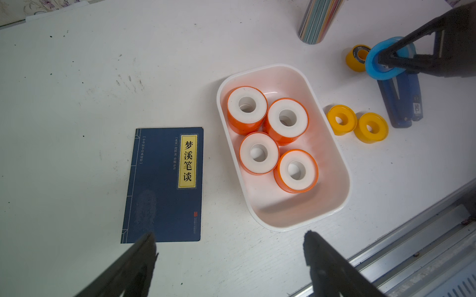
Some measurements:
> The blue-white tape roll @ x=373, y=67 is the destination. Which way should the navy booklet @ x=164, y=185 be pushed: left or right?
right
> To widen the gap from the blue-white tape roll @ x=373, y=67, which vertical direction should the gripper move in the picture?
down
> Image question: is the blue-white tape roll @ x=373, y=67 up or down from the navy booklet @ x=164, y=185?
up
